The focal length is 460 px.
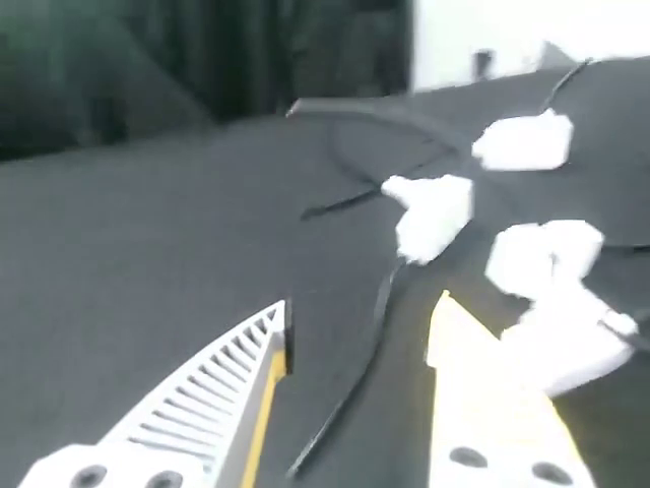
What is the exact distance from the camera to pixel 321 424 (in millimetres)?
213

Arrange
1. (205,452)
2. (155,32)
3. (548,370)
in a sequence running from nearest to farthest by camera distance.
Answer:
(205,452) < (548,370) < (155,32)

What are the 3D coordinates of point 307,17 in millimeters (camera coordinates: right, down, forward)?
(-6, -217, 458)

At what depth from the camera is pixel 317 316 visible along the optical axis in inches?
10.14

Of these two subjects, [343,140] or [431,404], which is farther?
[343,140]

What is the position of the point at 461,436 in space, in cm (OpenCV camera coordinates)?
(2.6, 3.4, 8.1)

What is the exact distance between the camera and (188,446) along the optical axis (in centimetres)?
7.7

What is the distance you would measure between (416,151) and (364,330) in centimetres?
17.2

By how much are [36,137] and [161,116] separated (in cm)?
12.3

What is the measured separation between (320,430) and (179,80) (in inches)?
14.20

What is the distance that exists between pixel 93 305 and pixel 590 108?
15.76 inches

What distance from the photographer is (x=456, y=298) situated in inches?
10.02

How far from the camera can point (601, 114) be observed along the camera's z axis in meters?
0.37

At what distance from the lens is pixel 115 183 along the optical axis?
1.265 ft

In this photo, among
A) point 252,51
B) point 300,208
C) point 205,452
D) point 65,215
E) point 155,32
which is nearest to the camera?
point 205,452

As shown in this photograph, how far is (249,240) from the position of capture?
1.021ft

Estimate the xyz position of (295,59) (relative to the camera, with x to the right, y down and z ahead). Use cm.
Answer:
(-1.9, -18.3, 47.5)

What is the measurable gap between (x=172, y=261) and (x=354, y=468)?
6.92 inches

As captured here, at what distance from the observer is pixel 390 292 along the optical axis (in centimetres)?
26.3

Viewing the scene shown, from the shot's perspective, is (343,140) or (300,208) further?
(343,140)

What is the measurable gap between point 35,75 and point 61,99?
0.092ft

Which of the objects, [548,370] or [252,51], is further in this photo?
[252,51]

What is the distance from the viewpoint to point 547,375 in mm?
199
